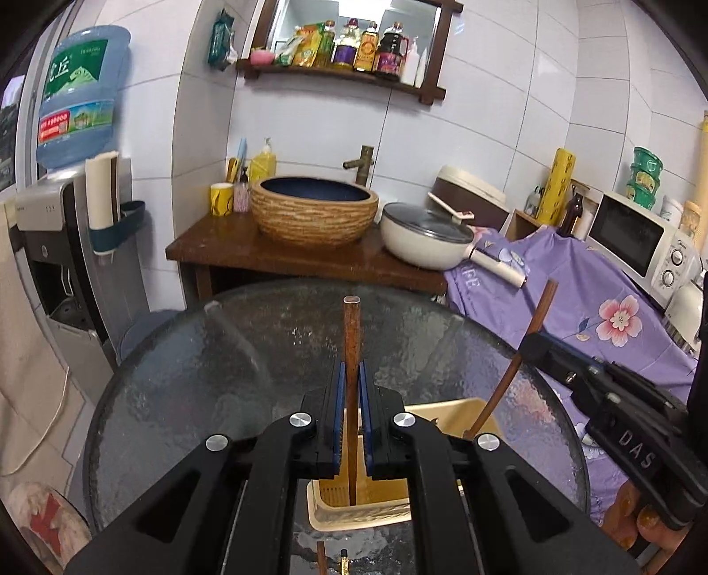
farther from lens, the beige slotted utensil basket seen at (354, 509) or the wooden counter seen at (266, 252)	The wooden counter.
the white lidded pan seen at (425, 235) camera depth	0.661 m.
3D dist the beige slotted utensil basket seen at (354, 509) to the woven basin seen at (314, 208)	0.607 m.
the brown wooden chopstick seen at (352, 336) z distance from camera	0.111 m.
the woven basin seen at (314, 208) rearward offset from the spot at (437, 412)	0.423 m.
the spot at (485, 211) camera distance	0.823 m.
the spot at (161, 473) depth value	0.201 m.
